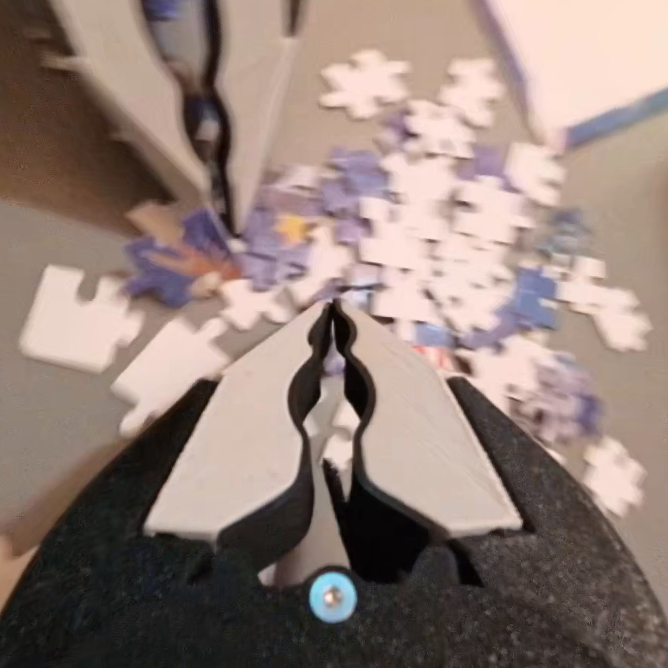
Of the spot at <538, 407> and the spot at <82, 251>, the shallower in depth is the spot at <82, 251>.
As the crow flies, the spot at <618, 360> to the spot at <26, 214> is 11.4 inches.
Of the spot at <398, 109> and the spot at <508, 421>, the more distant from the viewpoint is the spot at <398, 109>.
The scene depth at the spot at <453, 89> is 8.5 inches.
The spot at <618, 360> is more remote from the camera than the spot at <26, 214> by 3.3 inches.
In the real scene, the spot at <508, 421> and the spot at <82, 251> are separated by 5.9 inches, point to point.
